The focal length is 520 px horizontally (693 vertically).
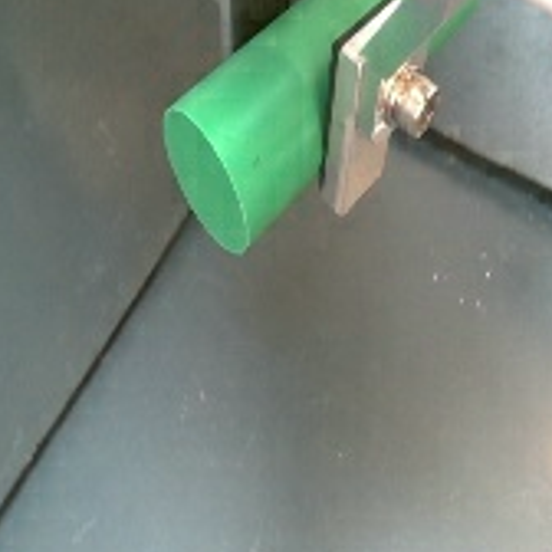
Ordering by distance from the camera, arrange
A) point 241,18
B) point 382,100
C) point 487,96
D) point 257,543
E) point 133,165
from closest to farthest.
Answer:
point 382,100 → point 241,18 → point 257,543 → point 133,165 → point 487,96

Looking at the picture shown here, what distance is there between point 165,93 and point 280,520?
146 millimetres

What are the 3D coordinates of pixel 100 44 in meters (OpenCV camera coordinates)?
(-0.074, -0.074, 0.211)

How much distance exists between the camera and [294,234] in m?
0.246

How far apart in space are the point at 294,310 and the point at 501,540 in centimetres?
10.4

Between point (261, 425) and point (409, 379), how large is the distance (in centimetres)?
6.4

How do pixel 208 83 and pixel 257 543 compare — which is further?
pixel 257 543

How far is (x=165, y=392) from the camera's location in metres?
0.218

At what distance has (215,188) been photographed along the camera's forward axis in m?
0.131

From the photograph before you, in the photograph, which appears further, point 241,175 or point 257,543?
point 257,543

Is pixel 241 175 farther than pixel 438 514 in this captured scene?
No

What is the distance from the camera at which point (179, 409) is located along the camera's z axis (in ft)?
0.705

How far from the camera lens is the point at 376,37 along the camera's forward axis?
112 mm

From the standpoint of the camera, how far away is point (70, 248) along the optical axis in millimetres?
207

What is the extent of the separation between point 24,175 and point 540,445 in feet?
0.715

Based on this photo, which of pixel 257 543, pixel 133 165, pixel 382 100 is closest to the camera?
pixel 382 100

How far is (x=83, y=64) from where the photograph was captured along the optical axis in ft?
0.680

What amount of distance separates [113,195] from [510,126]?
0.610 ft

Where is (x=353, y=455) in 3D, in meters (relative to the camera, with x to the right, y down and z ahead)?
(0.031, 0.053, 0.208)

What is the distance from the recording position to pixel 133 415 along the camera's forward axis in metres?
0.214

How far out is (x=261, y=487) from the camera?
0.668 feet

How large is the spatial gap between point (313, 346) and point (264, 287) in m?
0.031

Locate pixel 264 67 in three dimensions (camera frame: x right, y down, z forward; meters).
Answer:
(-0.003, -0.040, 0.130)
